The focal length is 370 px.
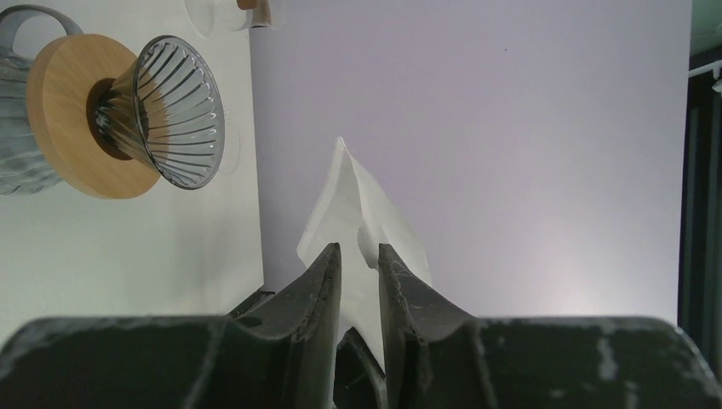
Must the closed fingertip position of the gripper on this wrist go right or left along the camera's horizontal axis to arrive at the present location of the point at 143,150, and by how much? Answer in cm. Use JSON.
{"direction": "left", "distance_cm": 14.0}

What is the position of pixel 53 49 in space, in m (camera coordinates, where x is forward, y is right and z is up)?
(0.229, -0.196, 0.098)

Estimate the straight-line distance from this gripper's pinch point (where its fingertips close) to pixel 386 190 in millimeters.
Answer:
705

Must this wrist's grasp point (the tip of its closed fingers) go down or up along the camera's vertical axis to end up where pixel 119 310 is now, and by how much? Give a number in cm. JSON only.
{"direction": "down", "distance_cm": 10.0}

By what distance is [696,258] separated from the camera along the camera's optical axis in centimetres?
191.1

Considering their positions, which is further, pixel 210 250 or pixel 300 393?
pixel 210 250

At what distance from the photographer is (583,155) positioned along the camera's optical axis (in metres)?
0.798

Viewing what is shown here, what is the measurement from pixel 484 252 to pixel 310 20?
664 mm

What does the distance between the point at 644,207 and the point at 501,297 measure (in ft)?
1.205

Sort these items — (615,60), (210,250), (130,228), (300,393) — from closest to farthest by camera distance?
(300,393), (130,228), (210,250), (615,60)

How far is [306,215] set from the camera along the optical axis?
0.875 m

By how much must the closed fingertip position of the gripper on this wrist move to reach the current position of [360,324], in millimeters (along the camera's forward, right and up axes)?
(45, 0, -45)

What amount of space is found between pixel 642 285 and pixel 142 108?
995 mm

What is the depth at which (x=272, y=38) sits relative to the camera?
0.841 meters

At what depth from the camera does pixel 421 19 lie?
2.637 feet

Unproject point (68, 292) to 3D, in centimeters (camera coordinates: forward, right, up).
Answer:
(34.5, -28.1, -8.3)

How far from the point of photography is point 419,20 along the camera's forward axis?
0.804m

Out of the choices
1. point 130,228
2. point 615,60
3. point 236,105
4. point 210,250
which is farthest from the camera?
point 615,60

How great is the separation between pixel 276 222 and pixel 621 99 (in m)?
0.817

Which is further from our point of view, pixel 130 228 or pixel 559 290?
pixel 559 290

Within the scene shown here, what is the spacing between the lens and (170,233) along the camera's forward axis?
19.77 inches

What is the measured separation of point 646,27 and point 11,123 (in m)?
1.027

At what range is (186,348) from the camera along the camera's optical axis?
32 millimetres

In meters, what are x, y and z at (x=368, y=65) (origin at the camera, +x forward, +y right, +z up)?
(0.826, 0.012, 0.318)

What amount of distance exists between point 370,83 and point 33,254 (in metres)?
0.678

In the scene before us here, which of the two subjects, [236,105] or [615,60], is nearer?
[236,105]

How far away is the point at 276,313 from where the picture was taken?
0.253ft
